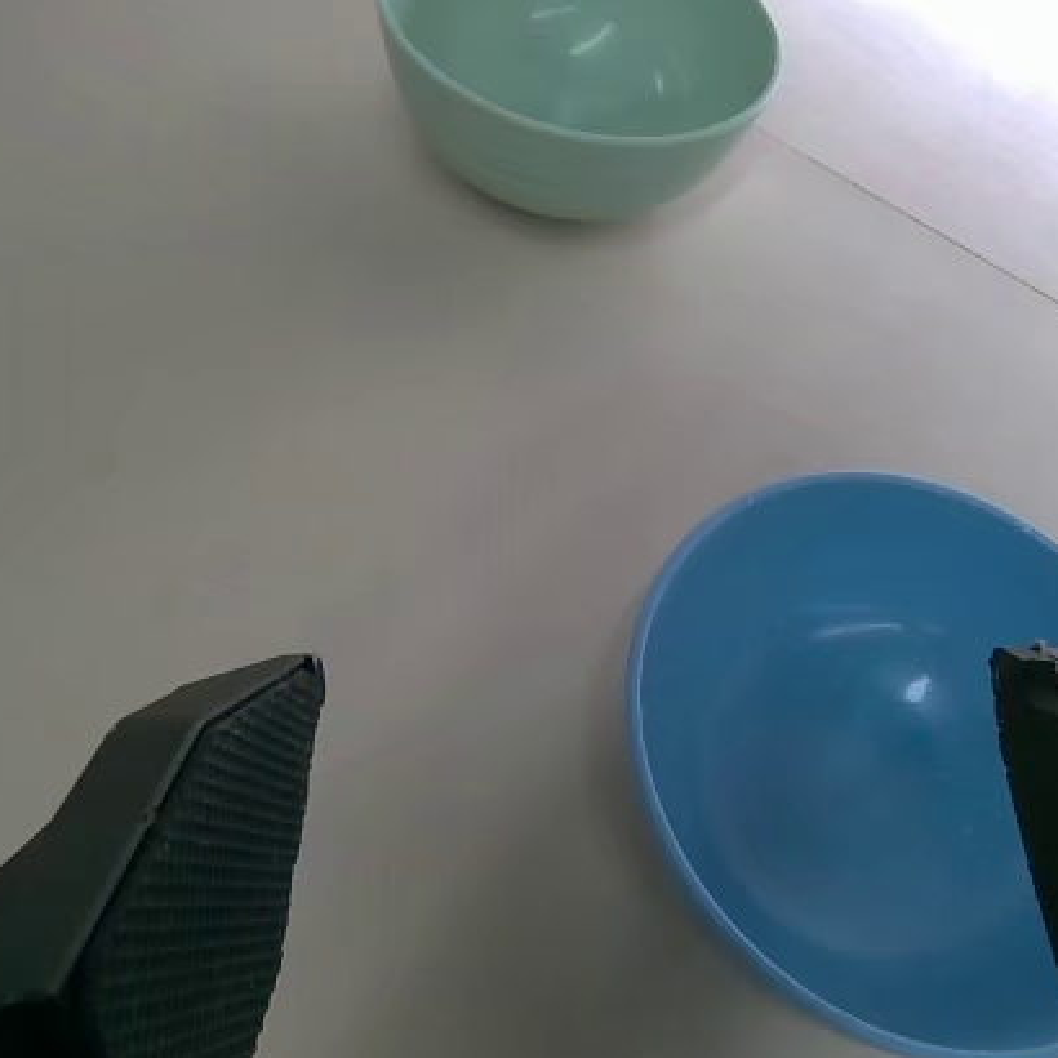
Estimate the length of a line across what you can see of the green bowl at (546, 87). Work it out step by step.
Actual span ≈ 12.1 cm
Edge pixels: (398, 87), (770, 87)
Span in pixels = 770 − 398 = 372 px
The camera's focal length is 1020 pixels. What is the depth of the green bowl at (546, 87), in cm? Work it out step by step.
Depth = focal length × actual span / span in pixels = 1020 × 12.1 / 372 = 33.2 cm
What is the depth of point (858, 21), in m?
0.458
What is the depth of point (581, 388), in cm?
31.2
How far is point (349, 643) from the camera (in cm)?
25.5
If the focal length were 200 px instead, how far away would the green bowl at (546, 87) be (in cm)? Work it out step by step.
Depth = focal length × actual span / span in pixels = 200 × 12.1 / 372 = 6.5 cm
